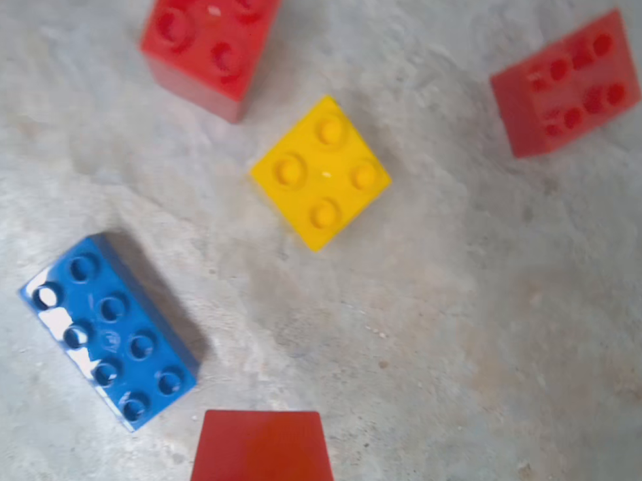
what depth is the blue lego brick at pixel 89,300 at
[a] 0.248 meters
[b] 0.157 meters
b
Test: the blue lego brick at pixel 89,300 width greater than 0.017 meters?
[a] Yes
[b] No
a
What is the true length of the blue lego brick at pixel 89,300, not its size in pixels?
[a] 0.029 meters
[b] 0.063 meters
b
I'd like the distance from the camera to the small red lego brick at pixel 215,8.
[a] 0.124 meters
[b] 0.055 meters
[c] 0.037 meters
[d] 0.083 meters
a
